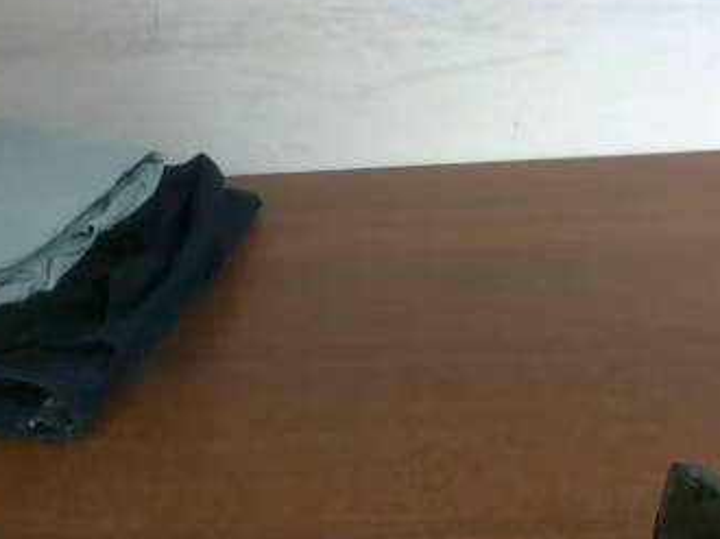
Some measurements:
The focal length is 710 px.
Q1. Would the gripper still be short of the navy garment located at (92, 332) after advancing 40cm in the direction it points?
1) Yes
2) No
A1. 2

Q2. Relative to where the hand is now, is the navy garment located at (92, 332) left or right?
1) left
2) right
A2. 1

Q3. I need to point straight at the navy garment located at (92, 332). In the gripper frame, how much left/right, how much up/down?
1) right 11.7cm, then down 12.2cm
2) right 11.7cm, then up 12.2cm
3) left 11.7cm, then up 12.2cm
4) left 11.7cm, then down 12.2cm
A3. 4

